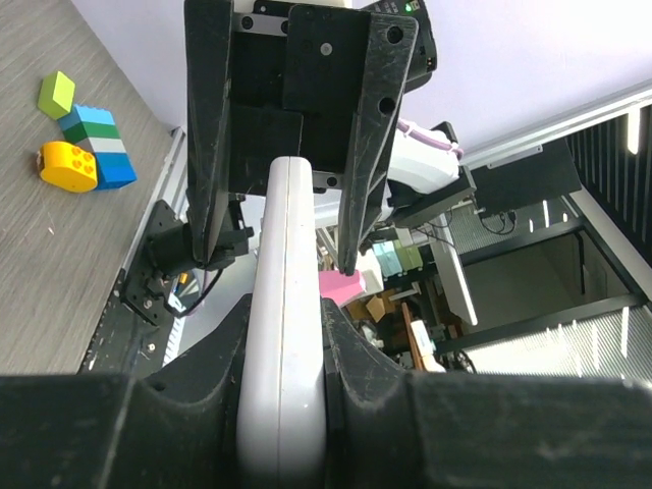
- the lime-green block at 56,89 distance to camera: 0.510 m.
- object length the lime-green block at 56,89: 0.057 m.
